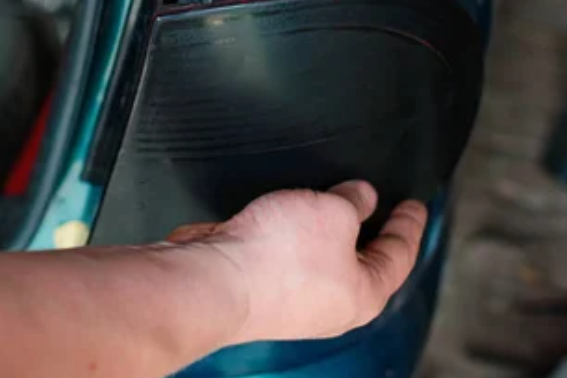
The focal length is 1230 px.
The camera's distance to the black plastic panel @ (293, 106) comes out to 59.2 cm.
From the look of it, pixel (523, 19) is 155.7 cm from the camera.
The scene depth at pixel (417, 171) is 64.9 cm.
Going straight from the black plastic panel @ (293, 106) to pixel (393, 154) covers 7.1 cm.
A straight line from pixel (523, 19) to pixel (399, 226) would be 99.3 cm long.
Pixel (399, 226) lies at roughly 62.9 cm from the camera.
